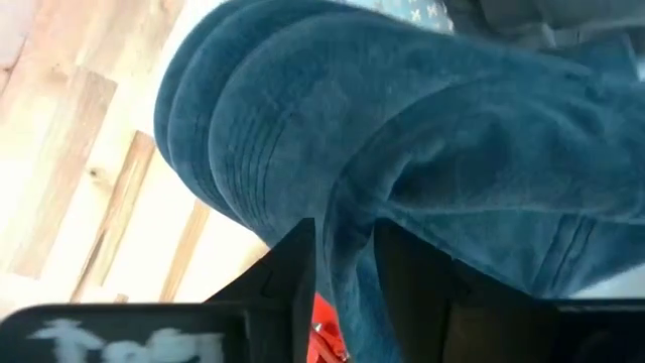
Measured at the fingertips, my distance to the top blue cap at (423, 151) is 37 mm.
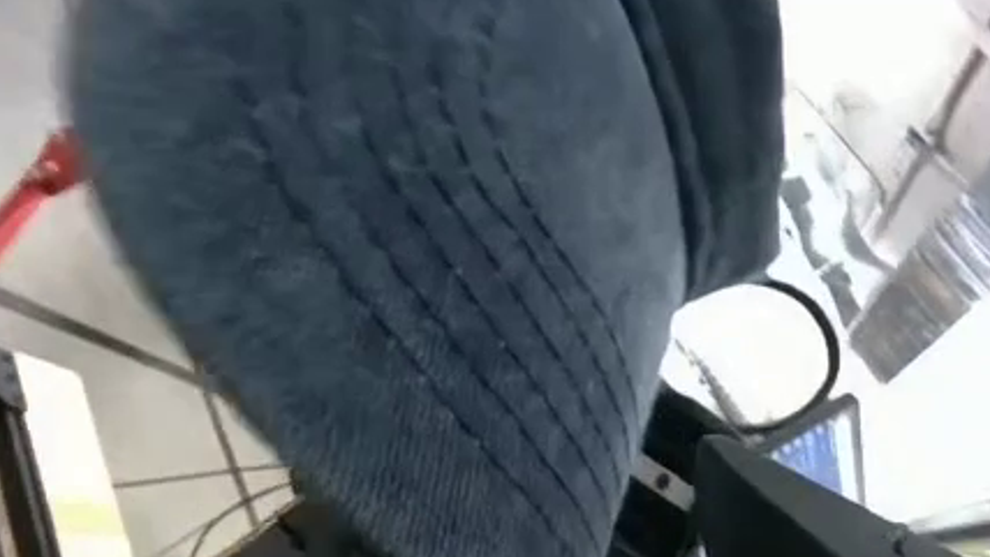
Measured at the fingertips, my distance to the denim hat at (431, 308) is 40 mm.
